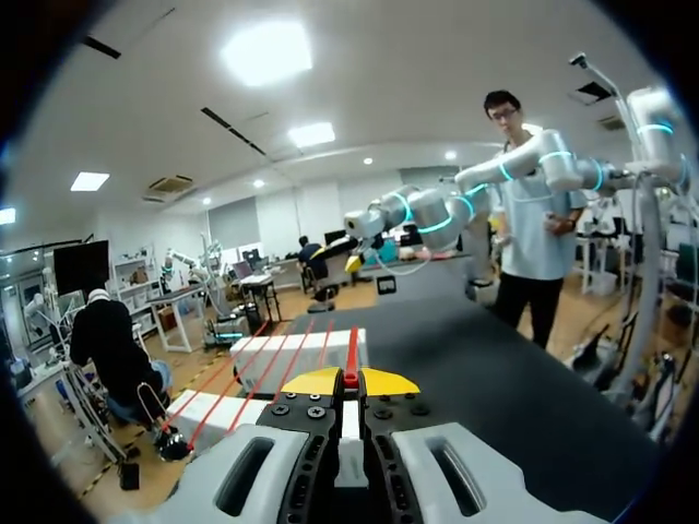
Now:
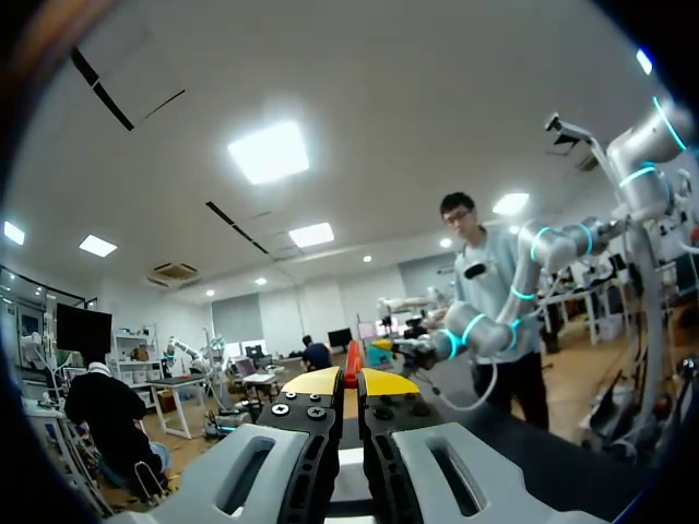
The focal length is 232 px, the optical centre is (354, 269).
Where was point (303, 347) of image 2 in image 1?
[299, 248]
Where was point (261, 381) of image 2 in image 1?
[257, 282]
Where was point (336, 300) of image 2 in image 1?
[335, 201]
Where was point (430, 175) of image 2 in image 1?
[441, 85]
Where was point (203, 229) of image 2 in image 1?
[198, 137]
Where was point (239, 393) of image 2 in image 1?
[236, 300]
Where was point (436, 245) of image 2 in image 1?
[439, 156]
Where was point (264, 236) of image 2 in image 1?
[262, 137]
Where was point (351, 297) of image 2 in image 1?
[349, 198]
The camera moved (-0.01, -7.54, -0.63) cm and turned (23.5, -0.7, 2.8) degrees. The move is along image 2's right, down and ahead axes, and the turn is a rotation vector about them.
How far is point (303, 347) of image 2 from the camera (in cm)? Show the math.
Same point in image 1: (299, 248)
Lens distortion: small
Corrected for the turn = (299, 248) rotated by (-23.5, 0.7, -2.8) degrees = (301, 349)
Parallax in x = 301 − 303 = -2 px, too small to triangulate
Estimated depth ≈ 477.0 cm
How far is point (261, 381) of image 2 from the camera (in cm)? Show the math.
Same point in image 1: (257, 282)
Lens distortion: too large to triangulate
Estimated depth ≈ 208.1 cm
